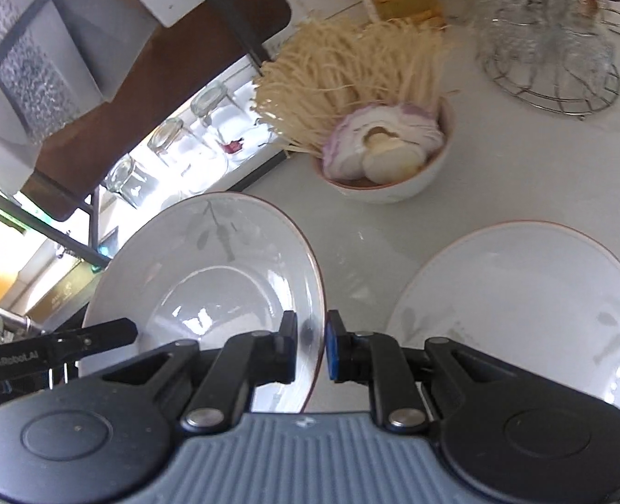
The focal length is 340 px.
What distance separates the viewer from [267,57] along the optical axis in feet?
0.880

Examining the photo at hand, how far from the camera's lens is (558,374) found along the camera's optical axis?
0.581ft

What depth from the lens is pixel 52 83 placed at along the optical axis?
203mm

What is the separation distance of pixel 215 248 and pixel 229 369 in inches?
5.05

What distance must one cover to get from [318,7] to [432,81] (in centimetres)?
24.9

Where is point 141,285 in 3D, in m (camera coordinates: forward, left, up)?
(0.200, 0.108, -0.022)

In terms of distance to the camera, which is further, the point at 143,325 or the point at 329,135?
the point at 329,135

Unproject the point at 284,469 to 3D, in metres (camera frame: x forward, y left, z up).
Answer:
(0.046, 0.004, -0.034)

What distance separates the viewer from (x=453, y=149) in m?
0.288

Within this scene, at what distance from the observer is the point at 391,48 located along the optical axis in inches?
9.23

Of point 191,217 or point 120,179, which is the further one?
point 120,179

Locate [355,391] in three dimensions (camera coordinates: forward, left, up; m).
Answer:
(0.241, -0.035, -0.105)

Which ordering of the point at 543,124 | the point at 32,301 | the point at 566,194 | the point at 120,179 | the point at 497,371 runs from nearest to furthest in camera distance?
the point at 497,371 < the point at 566,194 < the point at 543,124 < the point at 120,179 < the point at 32,301

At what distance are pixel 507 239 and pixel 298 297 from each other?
142 millimetres

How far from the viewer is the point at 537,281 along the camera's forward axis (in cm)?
20.3

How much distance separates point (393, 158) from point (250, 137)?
21.4 cm

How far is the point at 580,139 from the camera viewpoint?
0.762ft

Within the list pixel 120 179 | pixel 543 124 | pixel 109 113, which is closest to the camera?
pixel 543 124

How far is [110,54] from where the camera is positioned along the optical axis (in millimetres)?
221

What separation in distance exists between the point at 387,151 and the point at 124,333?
0.202m

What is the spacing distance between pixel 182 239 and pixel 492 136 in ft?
0.917

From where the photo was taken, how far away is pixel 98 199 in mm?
402

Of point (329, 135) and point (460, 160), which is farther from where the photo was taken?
point (460, 160)
